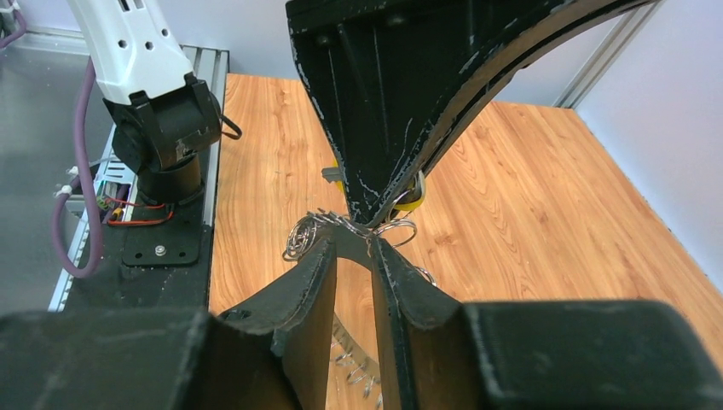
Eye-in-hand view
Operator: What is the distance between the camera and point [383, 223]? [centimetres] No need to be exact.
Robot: Roughly 15 centimetres
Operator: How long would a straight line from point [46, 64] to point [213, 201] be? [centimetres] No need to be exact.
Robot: Roughly 33 centimetres
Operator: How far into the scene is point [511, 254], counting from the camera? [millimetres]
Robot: Roughly 489 millimetres
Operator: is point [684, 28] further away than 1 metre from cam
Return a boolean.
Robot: False
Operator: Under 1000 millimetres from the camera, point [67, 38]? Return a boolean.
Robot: True
